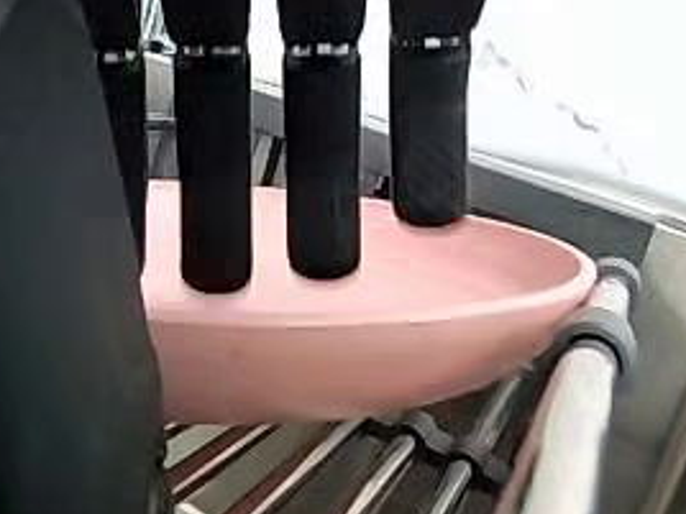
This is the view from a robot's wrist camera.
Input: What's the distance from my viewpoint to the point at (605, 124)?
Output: 45.2 cm
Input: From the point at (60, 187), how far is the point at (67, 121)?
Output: 0.6 cm
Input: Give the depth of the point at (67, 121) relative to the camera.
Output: 6.1 cm
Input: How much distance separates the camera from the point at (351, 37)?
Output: 13.9 cm
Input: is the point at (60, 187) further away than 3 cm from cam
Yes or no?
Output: Yes
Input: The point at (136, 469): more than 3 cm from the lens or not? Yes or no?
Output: Yes
